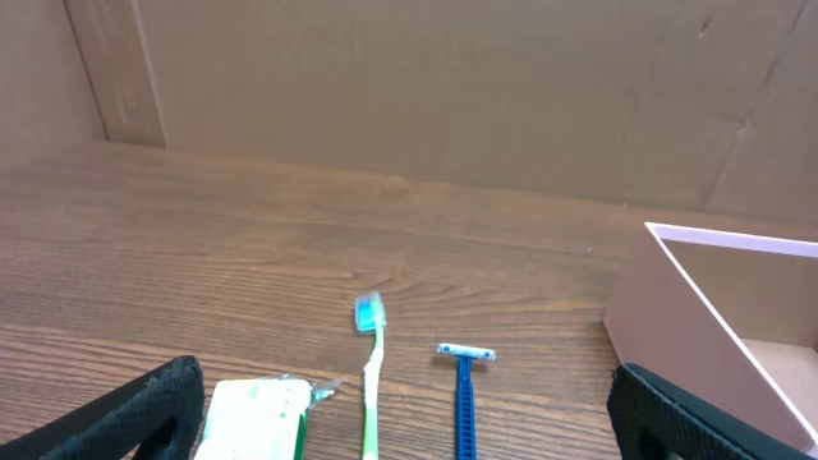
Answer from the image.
the blue razor seen at [464, 396] distance from fingertips:
8 inches.
TCP lateral offset to the green toothbrush seen at [372, 371]:
1 inch left.
the green-white soap packet seen at [256, 414] L/R of the gripper:
Left.
jaw tips to the green toothbrush seen at [372, 371] forward along the tool axis:
6 inches.
